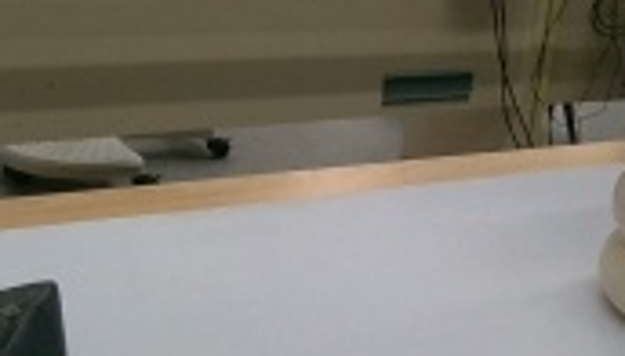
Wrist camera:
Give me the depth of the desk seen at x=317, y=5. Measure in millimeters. 1551 mm.
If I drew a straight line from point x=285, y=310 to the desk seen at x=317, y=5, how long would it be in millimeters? 1260 mm.
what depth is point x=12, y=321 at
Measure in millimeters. 81 mm.
